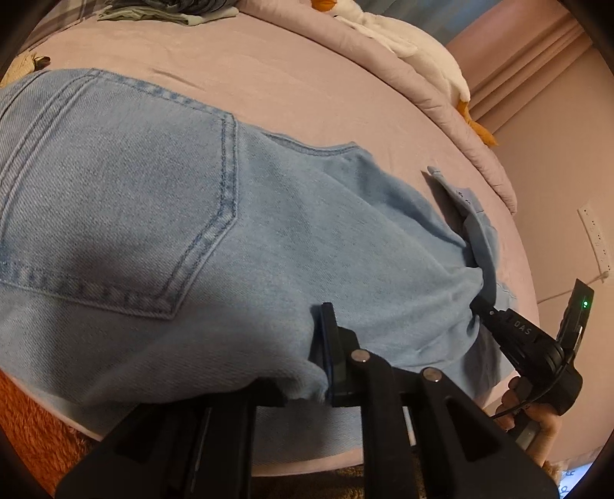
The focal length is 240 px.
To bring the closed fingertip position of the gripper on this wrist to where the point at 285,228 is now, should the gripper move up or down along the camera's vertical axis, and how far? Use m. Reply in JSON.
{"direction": "up", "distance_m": 0.046}

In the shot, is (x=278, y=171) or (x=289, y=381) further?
(x=278, y=171)

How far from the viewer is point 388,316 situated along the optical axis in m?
0.13

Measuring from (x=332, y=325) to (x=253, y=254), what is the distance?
4.6 cm

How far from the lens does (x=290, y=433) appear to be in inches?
3.22

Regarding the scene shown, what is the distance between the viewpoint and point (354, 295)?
0.416 feet

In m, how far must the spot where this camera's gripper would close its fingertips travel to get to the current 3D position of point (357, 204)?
0.07

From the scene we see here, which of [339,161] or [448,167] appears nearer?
[339,161]

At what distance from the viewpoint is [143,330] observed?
7.1 cm

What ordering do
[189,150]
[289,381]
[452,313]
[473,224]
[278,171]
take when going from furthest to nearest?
[473,224] > [452,313] > [278,171] > [189,150] > [289,381]

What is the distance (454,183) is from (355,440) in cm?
41.3

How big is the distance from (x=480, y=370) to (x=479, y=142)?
75.7 centimetres

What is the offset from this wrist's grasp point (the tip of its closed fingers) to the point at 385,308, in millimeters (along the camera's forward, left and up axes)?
(2, -47, 1)

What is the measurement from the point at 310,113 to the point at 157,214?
182 mm

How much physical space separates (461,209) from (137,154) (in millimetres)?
323

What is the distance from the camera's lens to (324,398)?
0.07m

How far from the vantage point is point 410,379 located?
71 mm

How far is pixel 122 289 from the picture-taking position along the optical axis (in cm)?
6.7

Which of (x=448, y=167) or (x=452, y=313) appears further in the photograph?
(x=448, y=167)

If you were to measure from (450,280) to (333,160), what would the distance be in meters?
0.14

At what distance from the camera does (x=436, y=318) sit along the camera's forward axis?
0.494 ft

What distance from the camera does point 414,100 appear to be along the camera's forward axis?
0.48 metres

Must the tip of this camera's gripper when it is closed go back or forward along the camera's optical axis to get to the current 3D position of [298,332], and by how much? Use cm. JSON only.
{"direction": "back", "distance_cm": 4.0}

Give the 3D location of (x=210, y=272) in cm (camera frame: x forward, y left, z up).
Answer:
(8.8, 3.9, -0.8)

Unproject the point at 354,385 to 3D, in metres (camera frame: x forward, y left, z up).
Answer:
(0.069, -0.016, -0.045)

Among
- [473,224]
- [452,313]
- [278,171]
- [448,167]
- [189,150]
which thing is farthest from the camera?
[448,167]

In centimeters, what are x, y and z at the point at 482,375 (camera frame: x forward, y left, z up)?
(18.3, -19.7, -14.0)
